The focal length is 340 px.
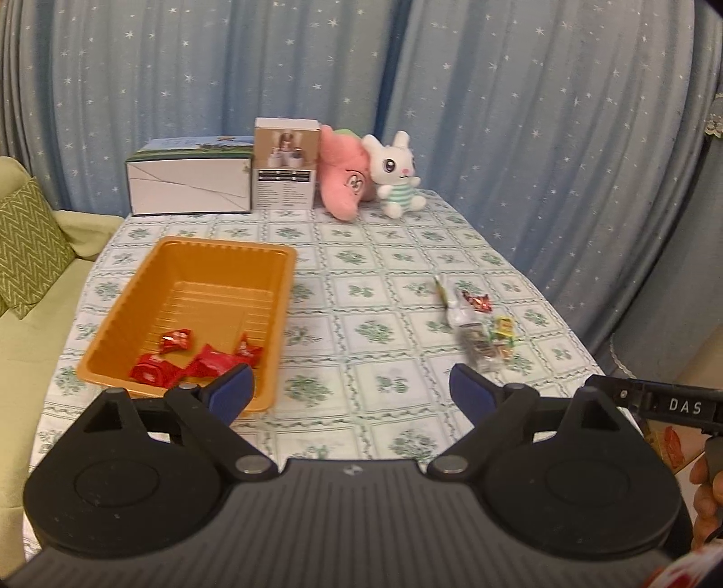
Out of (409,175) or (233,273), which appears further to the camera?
(409,175)

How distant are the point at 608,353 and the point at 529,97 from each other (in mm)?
1055

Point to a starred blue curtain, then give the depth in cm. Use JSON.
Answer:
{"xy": [497, 91], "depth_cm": 79.8}

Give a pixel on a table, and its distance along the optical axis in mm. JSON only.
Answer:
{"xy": [362, 253], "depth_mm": 606}

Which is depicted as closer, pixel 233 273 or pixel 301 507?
pixel 301 507

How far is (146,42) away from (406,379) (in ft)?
3.71

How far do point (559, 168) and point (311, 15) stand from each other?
89.7cm

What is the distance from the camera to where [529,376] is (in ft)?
1.39

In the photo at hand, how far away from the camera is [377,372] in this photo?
40.4 cm

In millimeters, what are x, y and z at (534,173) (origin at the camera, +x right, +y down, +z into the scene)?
(577, -358, 914)

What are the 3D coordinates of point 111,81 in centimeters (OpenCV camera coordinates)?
(-79.4, -67.5, 73.8)

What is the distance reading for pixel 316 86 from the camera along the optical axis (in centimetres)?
80.9

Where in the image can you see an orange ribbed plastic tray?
[276,290]

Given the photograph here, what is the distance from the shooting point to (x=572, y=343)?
489 millimetres

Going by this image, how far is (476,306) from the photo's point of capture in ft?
1.73

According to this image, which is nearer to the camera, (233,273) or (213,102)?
(233,273)

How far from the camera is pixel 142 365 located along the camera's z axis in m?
0.31

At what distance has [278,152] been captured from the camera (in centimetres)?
63.0

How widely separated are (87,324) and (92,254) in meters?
0.84

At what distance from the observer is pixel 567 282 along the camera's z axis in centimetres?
116.4
